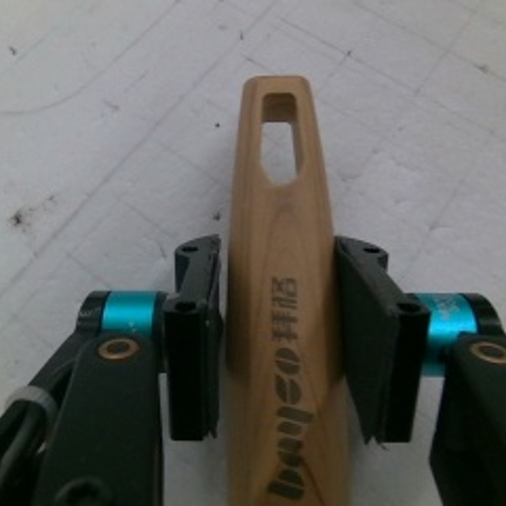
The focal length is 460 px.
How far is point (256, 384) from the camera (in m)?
0.074
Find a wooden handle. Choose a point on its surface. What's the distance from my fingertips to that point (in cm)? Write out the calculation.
Where the fingertips would meet: at (270, 283), depth ≈ 11.4 cm
Wooden handle: at (289, 466), depth ≈ 7.0 cm
Forward = object depth − fingertip depth = 7.0 − 11.4 = -4.4 cm
Right of the fingertips ≈ -0.1 cm
Down from the fingertips ≈ 2.5 cm
Distance = √(forward² + right² + down²) = √((-4.4)² + (-0.1)² + 2.5²) = 5.1 cm
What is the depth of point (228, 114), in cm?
13.3
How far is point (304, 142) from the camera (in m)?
0.090
